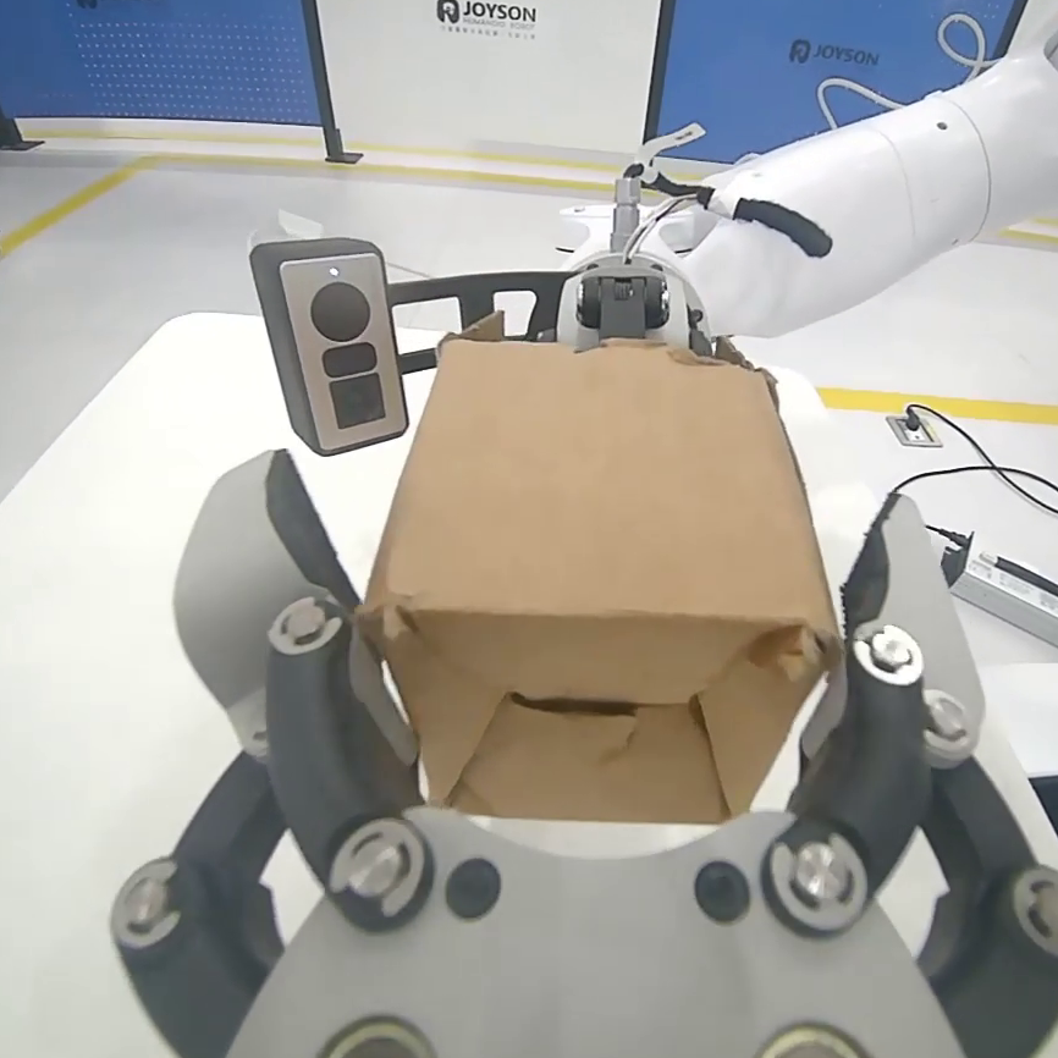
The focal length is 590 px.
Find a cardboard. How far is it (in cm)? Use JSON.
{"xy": [596, 613], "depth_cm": 8.8}
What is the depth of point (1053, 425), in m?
1.665
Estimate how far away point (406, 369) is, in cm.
22.0
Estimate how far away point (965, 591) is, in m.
1.149
